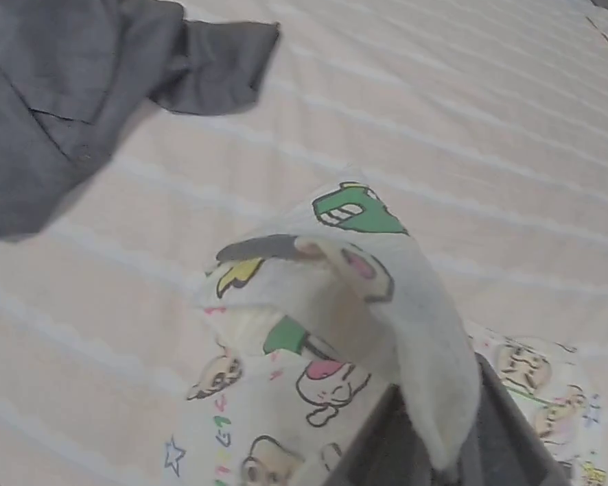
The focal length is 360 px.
<question>How far is the surface at <598, 135> from me, looking through this camera? Measure in centimetres. No need to be exact. Answer in a sentence.</question>
<answer>From where the picture was taken, the surface at <598, 135> is about 44 centimeters away.</answer>
<question>How far is the surface at <564, 114> from me, looking through this camera? Measure in centimetres. No need to be exact. Answer in a sentence.</question>
<answer>From where the picture was taken, the surface at <564, 114> is about 45 centimeters away.</answer>
<question>How far is the surface at <497, 221> from me, looking through this camera? Measure in centimetres. No need to be exact. Answer in a sentence.</question>
<answer>From where the picture was taken, the surface at <497, 221> is about 35 centimeters away.</answer>
<question>How far is the surface at <544, 354> from me, looking through this camera? Measure in centimetres. No need to be exact. Answer in a sentence.</question>
<answer>From where the picture was taken, the surface at <544, 354> is about 28 centimeters away.</answer>
<question>How far is the surface at <193, 83> from me, looking through this camera? Measure in centimetres. No need to be exact. Answer in a sentence.</question>
<answer>From where the picture was taken, the surface at <193, 83> is about 37 centimeters away.</answer>
<question>How far is the surface at <283, 51> from me, looking through this camera? Measure in centimetres. No need to be exact. Answer in a sentence.</question>
<answer>From where the picture was taken, the surface at <283, 51> is about 42 centimeters away.</answer>
<question>Can you estimate how far the surface at <514, 318> is from the surface at <283, 51>? Measure in centimetres. No need to be exact. Answer in a sentence.</question>
<answer>The vector from the surface at <283, 51> to the surface at <514, 318> has a length of 41 centimeters.</answer>
<question>Now find how far the surface at <544, 354> is from the surface at <497, 221>. Measure in centimetres. No need to be exact. Answer in a sentence.</question>
<answer>The surface at <497, 221> and the surface at <544, 354> are 15 centimeters apart.</answer>
